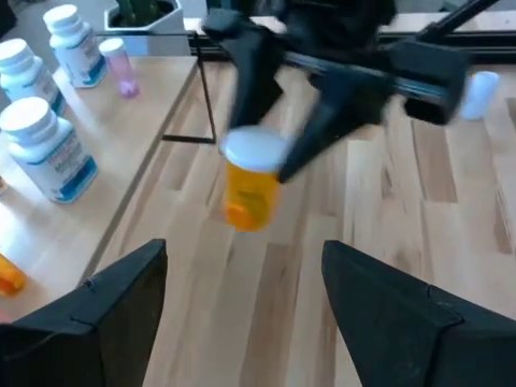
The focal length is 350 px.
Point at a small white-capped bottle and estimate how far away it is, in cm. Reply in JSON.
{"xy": [26, 80], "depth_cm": 36.2}
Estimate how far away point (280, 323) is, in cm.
36.8
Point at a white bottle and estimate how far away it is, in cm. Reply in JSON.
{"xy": [49, 154], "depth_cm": 28.4}
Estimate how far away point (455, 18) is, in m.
0.54
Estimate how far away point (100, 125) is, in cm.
38.3
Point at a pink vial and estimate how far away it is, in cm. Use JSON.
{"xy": [112, 48], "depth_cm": 36.8}
